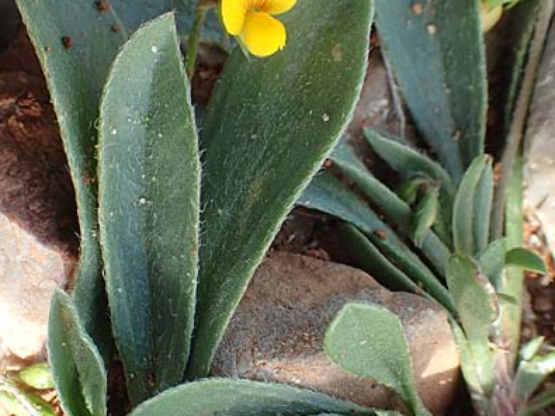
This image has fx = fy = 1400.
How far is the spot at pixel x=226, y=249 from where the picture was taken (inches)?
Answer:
Maybe 6.5 in.
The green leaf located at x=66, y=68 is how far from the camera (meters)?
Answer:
Approximately 0.163 m.
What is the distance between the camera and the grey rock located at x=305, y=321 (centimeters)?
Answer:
I'd estimate 17.3 cm.
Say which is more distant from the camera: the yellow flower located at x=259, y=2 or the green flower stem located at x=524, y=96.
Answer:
The green flower stem is the farther one.
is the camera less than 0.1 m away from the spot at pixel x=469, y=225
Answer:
No.
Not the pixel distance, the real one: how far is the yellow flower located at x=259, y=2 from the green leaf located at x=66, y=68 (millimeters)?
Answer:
The distance is about 24 mm.
